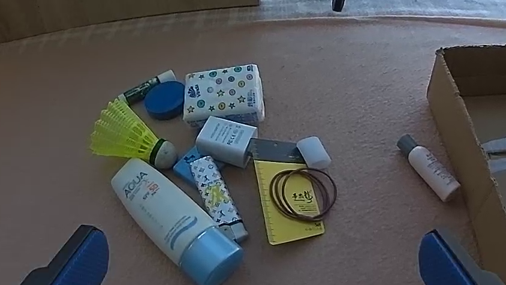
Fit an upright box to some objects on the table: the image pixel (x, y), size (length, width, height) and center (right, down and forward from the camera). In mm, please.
1. small white bottle: [425, 164]; [73, 18, 20]; [150, 25, 298] mm
2. yellow shuttlecock: [119, 131]; [75, 49, 55]; [-108, -4, 341] mm

